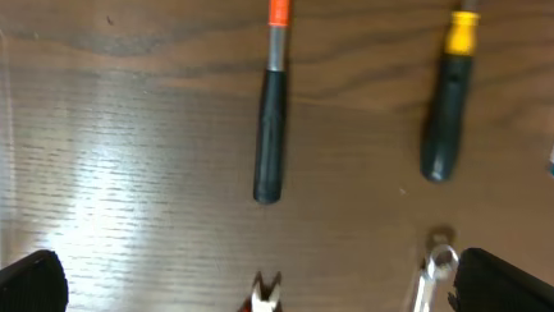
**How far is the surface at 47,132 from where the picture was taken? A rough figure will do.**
0.23 meters

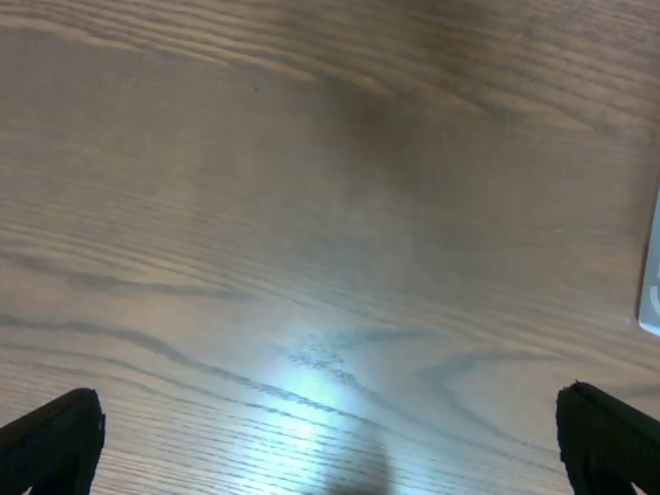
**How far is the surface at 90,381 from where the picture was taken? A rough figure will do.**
0.37 meters

